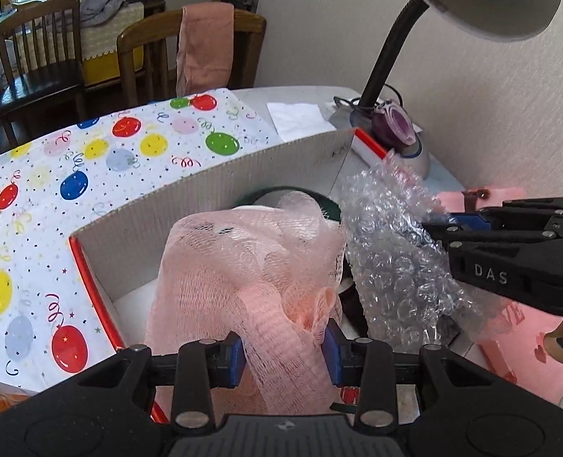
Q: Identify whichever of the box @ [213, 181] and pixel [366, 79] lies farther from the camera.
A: Pixel [366, 79].
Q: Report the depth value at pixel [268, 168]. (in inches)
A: About 10.5in.
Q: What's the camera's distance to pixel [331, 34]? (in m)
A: About 0.641m.
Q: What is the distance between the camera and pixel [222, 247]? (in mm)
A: About 133mm.
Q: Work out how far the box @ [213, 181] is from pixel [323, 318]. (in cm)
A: About 14.7cm.
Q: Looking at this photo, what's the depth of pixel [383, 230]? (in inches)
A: About 8.0in.
